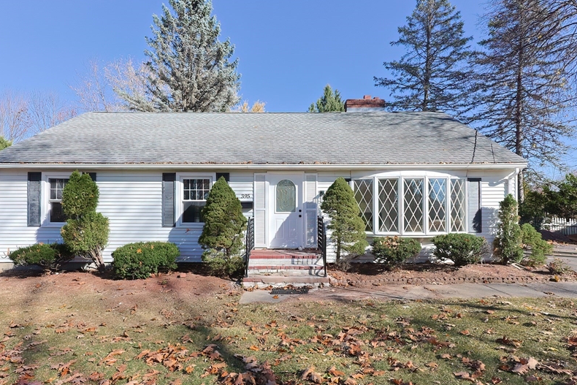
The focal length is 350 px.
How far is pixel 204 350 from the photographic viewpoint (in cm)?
448

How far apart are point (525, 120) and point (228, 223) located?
62.1ft

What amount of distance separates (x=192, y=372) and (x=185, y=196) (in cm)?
666

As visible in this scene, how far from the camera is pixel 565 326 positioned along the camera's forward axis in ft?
17.7

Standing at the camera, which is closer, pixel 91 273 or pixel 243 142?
pixel 91 273

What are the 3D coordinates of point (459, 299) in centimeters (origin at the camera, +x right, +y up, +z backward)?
(330, -207, -707)

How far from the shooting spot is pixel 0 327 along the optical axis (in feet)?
17.3

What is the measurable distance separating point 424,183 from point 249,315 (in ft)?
20.9

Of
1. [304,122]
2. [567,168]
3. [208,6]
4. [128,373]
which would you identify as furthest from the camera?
[208,6]

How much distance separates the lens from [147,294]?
7325mm

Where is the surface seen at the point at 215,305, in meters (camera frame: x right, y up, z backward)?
(-1.42, -2.16, -6.69)

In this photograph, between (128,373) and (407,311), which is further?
(407,311)

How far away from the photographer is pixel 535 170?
20525 millimetres

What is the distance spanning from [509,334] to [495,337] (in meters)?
0.29

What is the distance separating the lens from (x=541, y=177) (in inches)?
804

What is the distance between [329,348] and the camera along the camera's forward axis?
4576 millimetres

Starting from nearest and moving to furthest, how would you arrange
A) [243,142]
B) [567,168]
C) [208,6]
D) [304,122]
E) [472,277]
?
1. [472,277]
2. [243,142]
3. [304,122]
4. [567,168]
5. [208,6]

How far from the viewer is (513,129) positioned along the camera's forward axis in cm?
2054

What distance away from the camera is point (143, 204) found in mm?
9804

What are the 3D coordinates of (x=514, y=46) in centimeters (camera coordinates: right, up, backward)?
(638, 415, -1029)

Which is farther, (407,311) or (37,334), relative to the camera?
(407,311)

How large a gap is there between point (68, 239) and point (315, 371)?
7.46m

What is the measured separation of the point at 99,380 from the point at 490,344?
4709 millimetres
